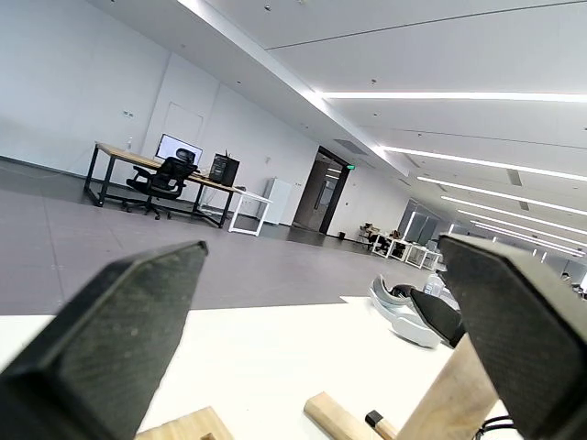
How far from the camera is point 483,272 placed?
7.0 centimetres

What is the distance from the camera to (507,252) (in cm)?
6.5

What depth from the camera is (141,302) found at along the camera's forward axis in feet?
0.210

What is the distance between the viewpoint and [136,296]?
62 millimetres

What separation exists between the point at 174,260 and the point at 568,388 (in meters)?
0.091

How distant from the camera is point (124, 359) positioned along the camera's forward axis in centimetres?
5.9

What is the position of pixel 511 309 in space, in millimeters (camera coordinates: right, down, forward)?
(45, 17, 61)

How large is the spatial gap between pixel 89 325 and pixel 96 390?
13 mm

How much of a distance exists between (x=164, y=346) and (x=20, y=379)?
3.4cm

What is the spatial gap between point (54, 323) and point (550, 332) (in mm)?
90

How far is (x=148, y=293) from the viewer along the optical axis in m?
0.066

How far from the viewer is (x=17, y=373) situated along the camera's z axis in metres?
0.041

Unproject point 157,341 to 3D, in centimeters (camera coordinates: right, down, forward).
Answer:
(-3.7, 2.7, 7.0)

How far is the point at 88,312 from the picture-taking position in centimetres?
5.1

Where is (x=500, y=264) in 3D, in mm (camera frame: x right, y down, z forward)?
(45, 7, 64)

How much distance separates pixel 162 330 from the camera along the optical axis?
0.238 feet

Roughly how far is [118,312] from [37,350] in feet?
0.046
